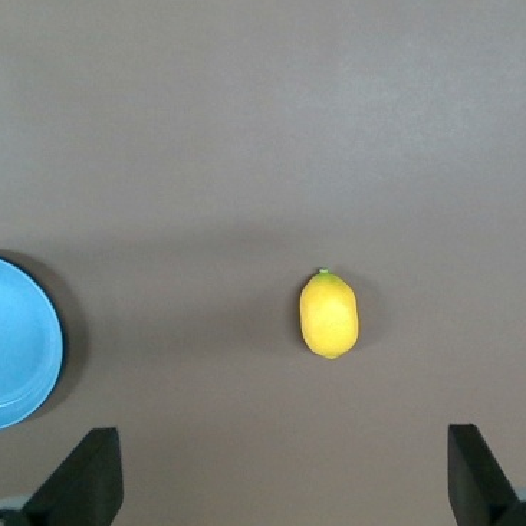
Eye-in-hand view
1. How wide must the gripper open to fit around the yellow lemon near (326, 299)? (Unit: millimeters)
Around 57mm across.
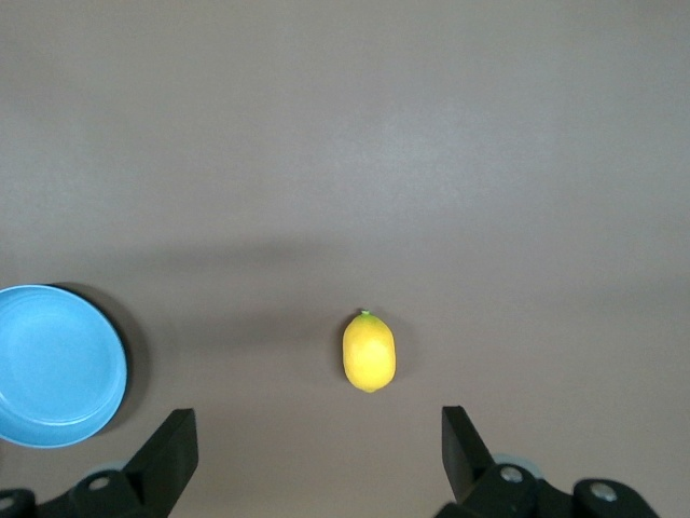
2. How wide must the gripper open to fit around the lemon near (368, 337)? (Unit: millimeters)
Around 57mm across.
